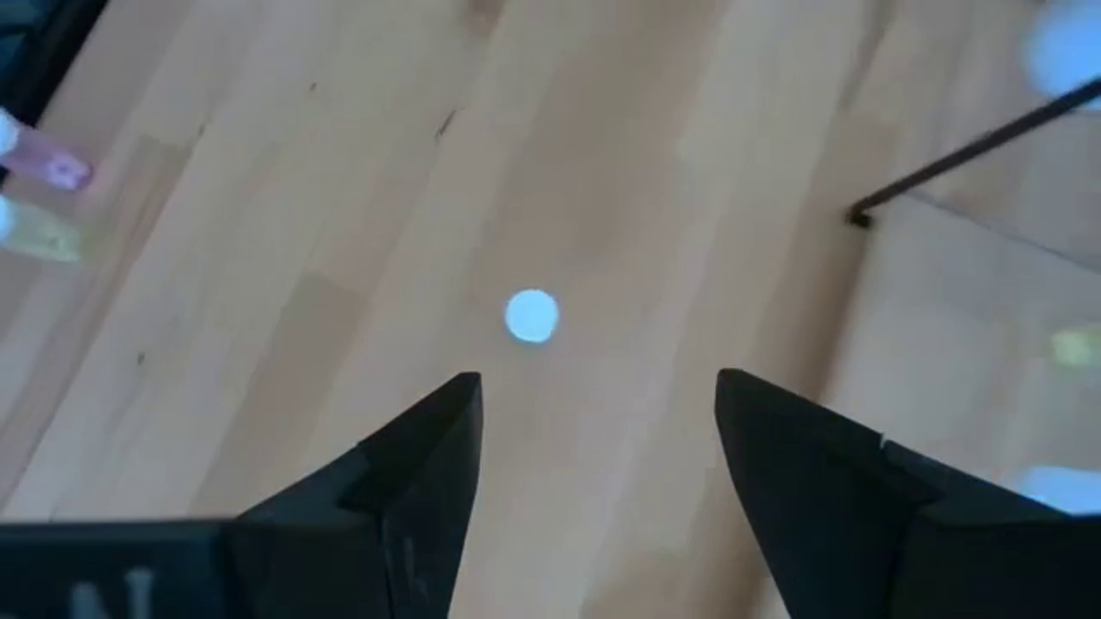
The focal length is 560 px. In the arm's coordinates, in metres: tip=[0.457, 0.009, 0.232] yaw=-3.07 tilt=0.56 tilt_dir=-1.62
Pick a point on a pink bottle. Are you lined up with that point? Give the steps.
Pink bottle: at (36, 157)
Spot straight below the gripper: (538, 407)
Offset right in the image ≈ -0.290 m
Offset up in the image ≈ 0.137 m
Image right, in the arm's axes = (cos(yaw), sin(yaw)) = (cos(-3.07), sin(-3.07)) = (-0.997, -0.072)
Image up, in the arm's axes = (-sin(yaw), cos(yaw)) = (0.072, -0.997)
Move = offset right * image right + offset up * image up = -0.290 * (-0.997, -0.072) + 0.137 * (0.072, -0.997) = (0.299, -0.116) m
Target = tip + move = (0.457, 0.009) + (0.299, -0.116) = (0.756, -0.107) m
Length of the move = sqrt(0.299^2 + (-0.116)^2) = 0.321 m
Lined up (within 0.02 m)? 0.321 >= 0.02, so no
